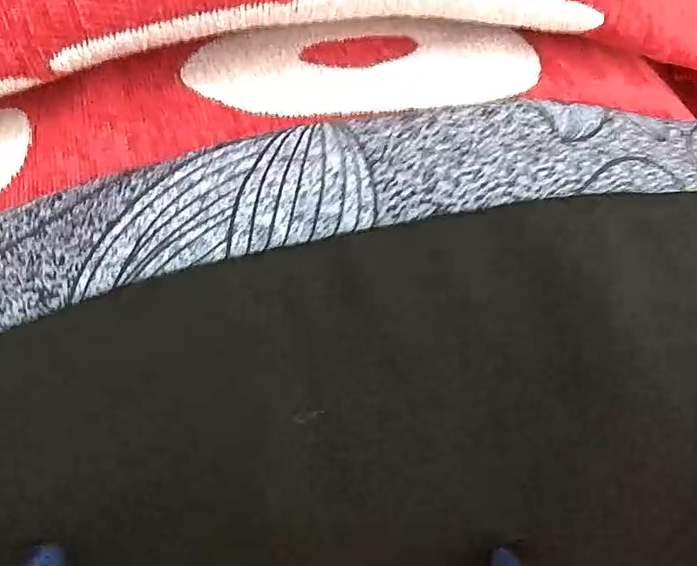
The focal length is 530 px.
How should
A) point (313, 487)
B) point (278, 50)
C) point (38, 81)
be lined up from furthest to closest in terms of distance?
point (278, 50) > point (38, 81) > point (313, 487)

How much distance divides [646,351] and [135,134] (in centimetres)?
17.4

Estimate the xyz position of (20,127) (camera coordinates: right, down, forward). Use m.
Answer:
(-0.111, -0.061, 0.154)

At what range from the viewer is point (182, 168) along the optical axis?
0.500ft

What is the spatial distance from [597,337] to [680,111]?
164 millimetres

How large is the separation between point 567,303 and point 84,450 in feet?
0.444

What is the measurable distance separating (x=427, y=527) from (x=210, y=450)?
0.053m

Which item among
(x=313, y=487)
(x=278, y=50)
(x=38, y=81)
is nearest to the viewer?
(x=313, y=487)

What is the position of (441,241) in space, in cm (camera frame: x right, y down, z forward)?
(2.6, -1.2, 14.7)

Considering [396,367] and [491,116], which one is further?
[491,116]

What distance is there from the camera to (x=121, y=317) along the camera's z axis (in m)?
0.122

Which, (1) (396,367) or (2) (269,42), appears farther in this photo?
(2) (269,42)

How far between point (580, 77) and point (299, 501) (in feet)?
0.677

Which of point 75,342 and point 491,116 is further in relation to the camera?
point 491,116

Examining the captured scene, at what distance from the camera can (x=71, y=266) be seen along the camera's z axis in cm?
13.3

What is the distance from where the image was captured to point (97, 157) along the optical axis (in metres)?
0.152

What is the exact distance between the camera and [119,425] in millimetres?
109

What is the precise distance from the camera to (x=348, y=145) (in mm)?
165

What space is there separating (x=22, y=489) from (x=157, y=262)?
0.231ft

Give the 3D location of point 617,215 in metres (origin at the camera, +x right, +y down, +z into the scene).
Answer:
(0.094, -0.027, 0.167)

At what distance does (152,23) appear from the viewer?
136 millimetres

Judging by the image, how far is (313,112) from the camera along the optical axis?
17.0 cm

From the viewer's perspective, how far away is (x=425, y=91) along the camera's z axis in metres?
0.183
